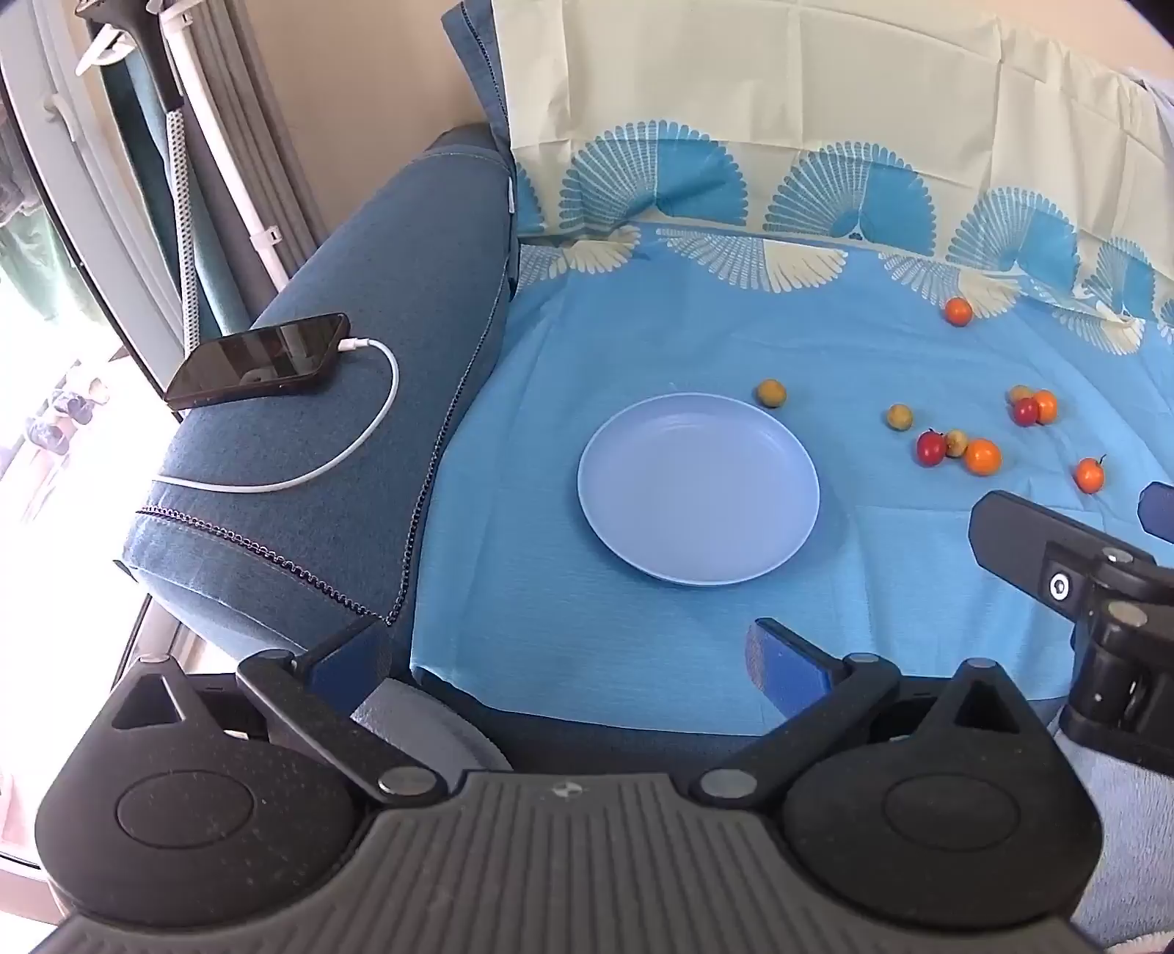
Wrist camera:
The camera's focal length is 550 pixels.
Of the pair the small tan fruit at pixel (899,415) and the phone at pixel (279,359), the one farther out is the small tan fruit.
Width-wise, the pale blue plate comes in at twenty centimetres.
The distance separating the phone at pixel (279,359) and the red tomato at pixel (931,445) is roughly fifty-five centimetres.
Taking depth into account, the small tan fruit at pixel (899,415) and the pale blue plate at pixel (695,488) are twenty-two centimetres apart.
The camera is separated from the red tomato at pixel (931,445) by forty-two centimetres.
